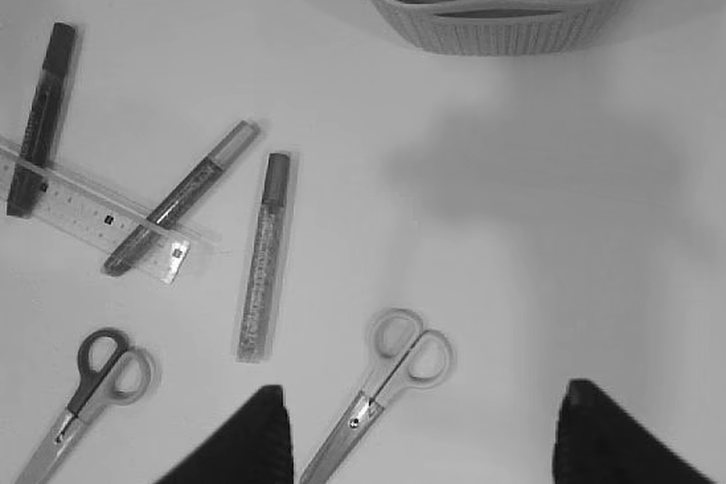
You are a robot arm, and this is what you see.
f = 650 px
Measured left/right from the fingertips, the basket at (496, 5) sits 42 mm to the right.
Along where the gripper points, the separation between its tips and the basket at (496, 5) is 240 mm.
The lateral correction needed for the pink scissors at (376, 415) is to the left.
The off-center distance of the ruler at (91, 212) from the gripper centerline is 200 mm to the left.
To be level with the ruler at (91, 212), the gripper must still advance 293 mm.
